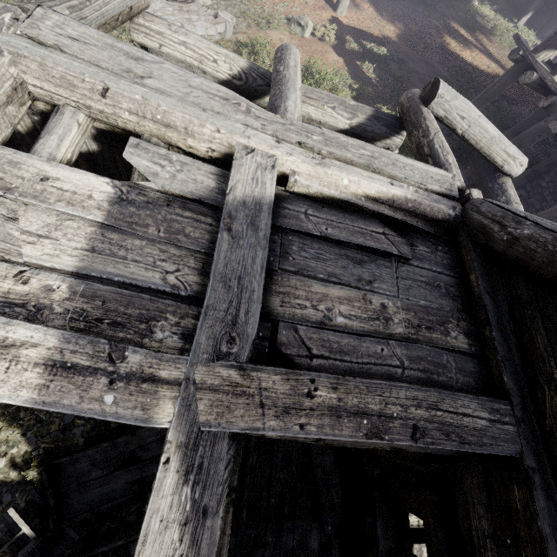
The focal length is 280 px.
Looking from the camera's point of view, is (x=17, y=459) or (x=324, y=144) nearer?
(x=324, y=144)

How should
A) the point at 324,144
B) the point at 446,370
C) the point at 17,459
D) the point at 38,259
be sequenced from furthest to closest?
the point at 17,459 → the point at 324,144 → the point at 446,370 → the point at 38,259

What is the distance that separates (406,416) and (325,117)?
4583 millimetres

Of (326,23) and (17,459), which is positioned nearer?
(17,459)

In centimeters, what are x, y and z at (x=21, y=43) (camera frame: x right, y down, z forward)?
(-192, -175, 208)

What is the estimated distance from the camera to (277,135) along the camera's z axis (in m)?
2.62

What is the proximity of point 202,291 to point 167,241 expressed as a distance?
1.53 feet

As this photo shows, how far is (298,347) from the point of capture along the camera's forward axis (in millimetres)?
1965

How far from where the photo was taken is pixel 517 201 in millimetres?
5008

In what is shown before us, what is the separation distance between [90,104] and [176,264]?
1510mm

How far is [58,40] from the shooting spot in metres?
2.23

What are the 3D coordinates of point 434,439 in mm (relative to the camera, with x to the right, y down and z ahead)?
(1067, 1096, 1901)

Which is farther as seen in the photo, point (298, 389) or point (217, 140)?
point (217, 140)

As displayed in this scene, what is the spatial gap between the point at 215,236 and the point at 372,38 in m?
14.4

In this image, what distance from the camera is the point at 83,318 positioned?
5.49 feet

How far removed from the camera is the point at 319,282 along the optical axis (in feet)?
7.66

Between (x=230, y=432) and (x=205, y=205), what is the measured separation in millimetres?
1680

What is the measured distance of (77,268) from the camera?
1.83 meters

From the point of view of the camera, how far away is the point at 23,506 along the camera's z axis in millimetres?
4395

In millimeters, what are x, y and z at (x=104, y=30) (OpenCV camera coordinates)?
(-1886, -2685, 3010)

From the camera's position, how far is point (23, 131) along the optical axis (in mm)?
3189

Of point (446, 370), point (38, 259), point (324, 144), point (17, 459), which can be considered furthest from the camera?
point (17, 459)

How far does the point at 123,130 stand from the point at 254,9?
11.1 m
